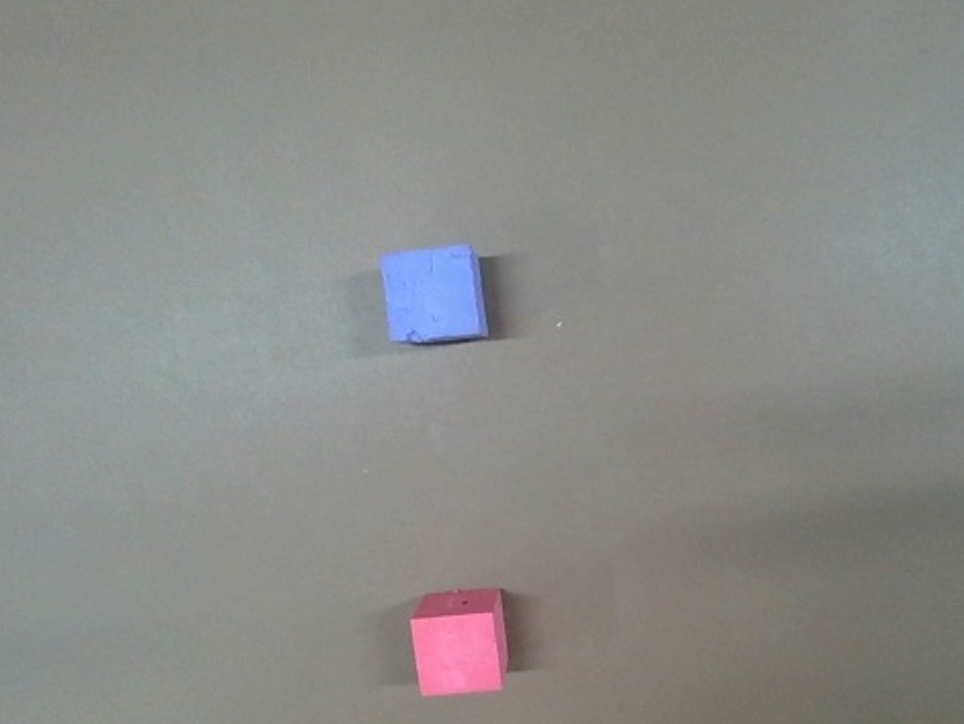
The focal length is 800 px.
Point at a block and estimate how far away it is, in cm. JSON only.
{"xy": [458, 628], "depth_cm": 56.4}
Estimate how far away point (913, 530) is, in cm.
60.7
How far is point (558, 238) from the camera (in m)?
0.578
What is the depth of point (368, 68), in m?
0.561
